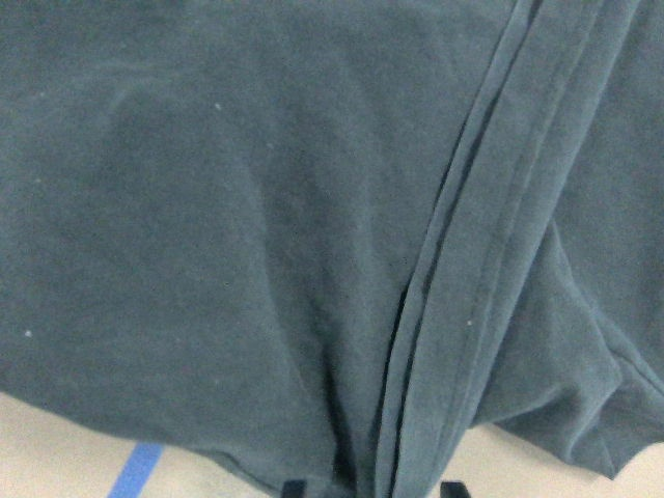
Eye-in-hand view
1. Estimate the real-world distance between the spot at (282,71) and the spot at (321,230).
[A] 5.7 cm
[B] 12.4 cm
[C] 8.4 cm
[A]
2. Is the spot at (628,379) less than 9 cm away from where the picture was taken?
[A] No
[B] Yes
[A]
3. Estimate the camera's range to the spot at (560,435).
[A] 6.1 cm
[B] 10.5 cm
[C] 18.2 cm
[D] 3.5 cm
[C]
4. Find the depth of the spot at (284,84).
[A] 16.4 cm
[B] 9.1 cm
[A]
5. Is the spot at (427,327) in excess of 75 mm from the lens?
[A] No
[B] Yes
[B]
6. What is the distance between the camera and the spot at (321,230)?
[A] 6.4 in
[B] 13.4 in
[A]
